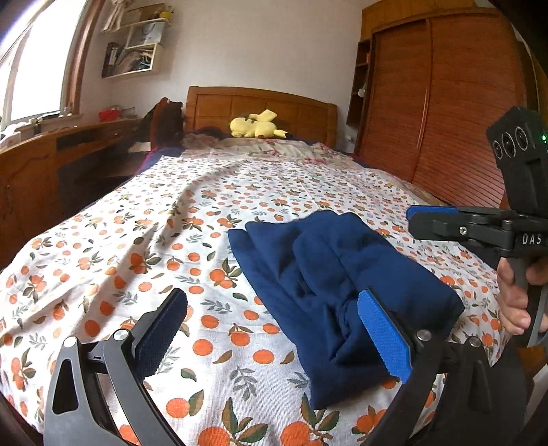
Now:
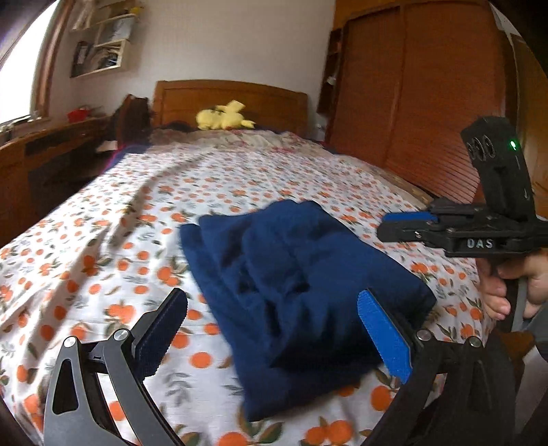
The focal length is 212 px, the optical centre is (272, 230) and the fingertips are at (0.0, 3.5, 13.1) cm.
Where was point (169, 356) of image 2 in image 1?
[231, 353]
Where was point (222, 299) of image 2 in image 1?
[281, 302]
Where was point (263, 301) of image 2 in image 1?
[323, 305]
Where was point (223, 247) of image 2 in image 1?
[277, 253]
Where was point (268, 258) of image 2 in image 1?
[322, 266]
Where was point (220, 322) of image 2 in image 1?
[280, 323]
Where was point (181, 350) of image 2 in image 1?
[243, 348]
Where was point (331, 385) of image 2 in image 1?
[379, 378]
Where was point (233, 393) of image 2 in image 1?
[296, 386]
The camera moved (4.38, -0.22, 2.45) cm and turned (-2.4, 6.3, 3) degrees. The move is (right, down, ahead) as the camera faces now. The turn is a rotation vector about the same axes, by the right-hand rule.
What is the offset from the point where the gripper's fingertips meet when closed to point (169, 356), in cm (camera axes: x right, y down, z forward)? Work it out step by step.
Match in image 1: (231, 353)
Lens distortion: too large to triangulate
Depth: about 15.5 cm
Right of the camera: about -9.7 cm
Down from the camera: about 11.8 cm
From the fingertips = (right, down, depth) - fingertips = (-9.7, 11.8, 15.5) - (0.0, 3.5, 13.1) = (-9.7, 8.3, 2.4) cm
Would closing now pinch that exact spot? no
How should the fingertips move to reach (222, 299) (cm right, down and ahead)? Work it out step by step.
Match in image 1: (281, 302)
Lens distortion: too large to triangulate
Depth: about 22.3 cm
Right of the camera: about -5.6 cm
Down from the camera: about 7.7 cm
From the fingertips = (right, down, depth) - fingertips = (-5.6, 7.7, 22.3) - (0.0, 3.5, 13.1) = (-5.6, 4.2, 9.2) cm
Would closing now pinch that exact spot? no
